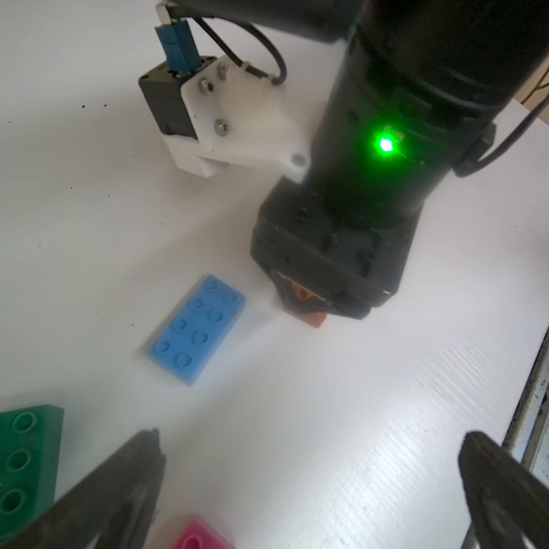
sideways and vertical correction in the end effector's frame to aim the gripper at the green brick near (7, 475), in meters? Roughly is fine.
Left: 0.15 m / down: 0.06 m

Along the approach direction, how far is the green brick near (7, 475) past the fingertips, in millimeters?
27 mm

